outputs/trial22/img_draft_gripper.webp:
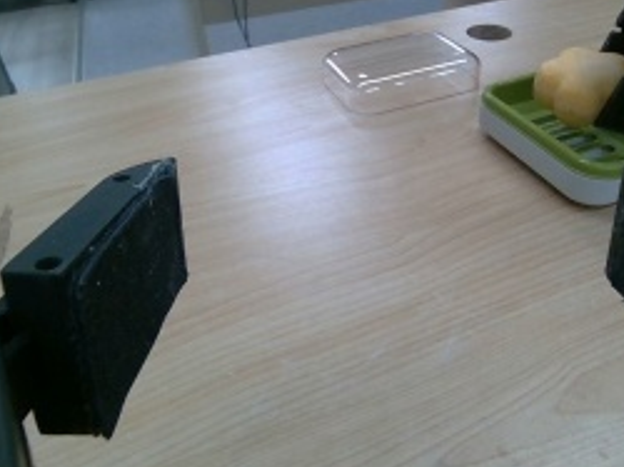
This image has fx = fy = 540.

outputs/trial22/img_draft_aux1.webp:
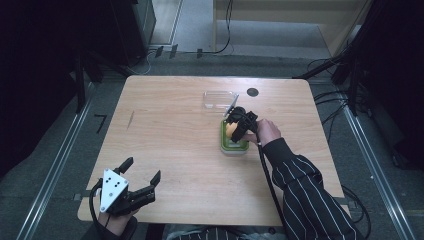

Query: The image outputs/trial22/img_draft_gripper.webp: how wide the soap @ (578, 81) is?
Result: 4.5 centimetres
